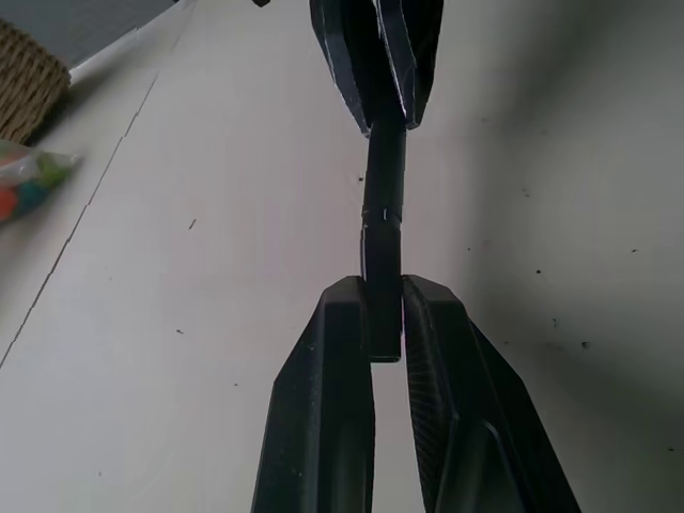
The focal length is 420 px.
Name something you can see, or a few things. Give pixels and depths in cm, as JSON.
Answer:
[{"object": "marker", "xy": [385, 165], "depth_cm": 11.5}, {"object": "short black cap", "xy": [382, 290], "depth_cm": 10.0}]

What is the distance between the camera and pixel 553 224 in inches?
4.30

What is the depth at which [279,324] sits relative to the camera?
0.125 meters

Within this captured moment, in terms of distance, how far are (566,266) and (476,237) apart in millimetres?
23

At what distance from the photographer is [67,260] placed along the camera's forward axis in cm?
22.3

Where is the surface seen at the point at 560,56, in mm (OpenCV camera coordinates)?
(74, -69, 141)

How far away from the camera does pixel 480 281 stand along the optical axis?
10.7 cm

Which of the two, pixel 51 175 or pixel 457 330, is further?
pixel 51 175

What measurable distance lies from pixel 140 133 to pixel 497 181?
0.826 ft

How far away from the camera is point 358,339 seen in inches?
2.73

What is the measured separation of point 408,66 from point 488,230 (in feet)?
0.159

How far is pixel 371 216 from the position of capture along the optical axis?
0.357 feet

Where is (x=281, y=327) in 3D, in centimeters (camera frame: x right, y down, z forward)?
(-1.8, 2.0, 12.3)

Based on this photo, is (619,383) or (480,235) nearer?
(619,383)

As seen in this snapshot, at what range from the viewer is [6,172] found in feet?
0.922

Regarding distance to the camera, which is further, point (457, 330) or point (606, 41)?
point (606, 41)

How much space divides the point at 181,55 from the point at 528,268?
354mm

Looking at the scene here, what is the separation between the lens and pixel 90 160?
296 mm
